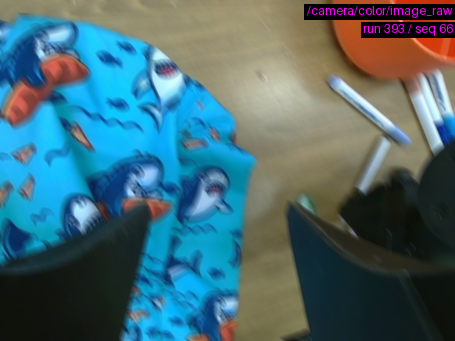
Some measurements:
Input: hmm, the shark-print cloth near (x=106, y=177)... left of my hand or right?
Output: left
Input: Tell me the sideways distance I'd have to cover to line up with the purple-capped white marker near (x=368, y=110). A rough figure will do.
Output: 162 mm right
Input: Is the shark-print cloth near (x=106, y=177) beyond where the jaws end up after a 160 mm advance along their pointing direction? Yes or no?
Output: no
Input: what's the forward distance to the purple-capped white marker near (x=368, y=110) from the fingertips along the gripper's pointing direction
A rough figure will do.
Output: 172 mm
